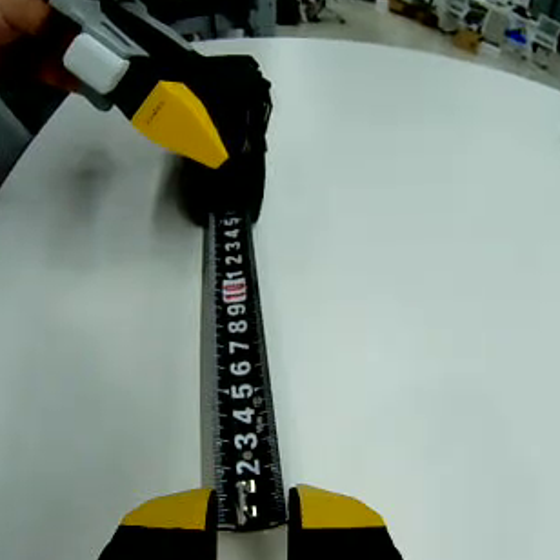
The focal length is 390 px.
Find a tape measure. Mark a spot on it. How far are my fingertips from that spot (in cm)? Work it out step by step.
Where the fingertips would meet: at (265, 471), depth ~ 12.5 cm
Tape measure: at (242, 470), depth ~ 12.3 cm
Forward = object depth - fingertip depth = 12.3 - 12.5 = -0.2 cm
Right of the fingertips ~ -0.8 cm
Down from the fingertips ~ -0.2 cm
Total distance = sqrt(forward**2 + right**2 + down**2) = sqrt((-0.2)**2 + (-0.8)**2 + (-0.2)**2) = 0.8 cm
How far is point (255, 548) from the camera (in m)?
0.12
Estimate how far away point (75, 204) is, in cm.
23.7
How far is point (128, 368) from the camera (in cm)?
16.6
